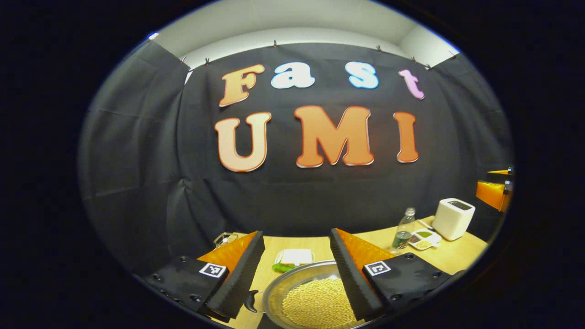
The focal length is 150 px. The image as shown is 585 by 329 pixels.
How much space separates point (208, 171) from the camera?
2.357 ft

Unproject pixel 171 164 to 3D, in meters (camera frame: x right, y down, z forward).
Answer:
(-0.677, -0.009, 0.612)

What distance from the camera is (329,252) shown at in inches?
18.94

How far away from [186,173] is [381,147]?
1027mm

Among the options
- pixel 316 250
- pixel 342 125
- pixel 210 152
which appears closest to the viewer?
pixel 316 250

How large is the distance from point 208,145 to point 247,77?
1.681 ft

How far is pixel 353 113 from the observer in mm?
584

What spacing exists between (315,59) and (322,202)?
897 mm

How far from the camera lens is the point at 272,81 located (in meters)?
0.663

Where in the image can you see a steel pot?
(315,297)

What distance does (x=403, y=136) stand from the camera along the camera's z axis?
21.16 inches

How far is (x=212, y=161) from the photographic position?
2.333 feet

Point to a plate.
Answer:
(279,257)

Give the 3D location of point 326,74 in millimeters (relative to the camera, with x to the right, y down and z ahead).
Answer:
(181, -553, 616)

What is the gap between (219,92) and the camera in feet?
2.280

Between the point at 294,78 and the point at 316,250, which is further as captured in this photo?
the point at 294,78

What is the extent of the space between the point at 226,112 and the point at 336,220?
0.853 meters

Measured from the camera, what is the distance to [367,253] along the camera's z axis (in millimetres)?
84

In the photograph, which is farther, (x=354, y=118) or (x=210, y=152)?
(x=210, y=152)
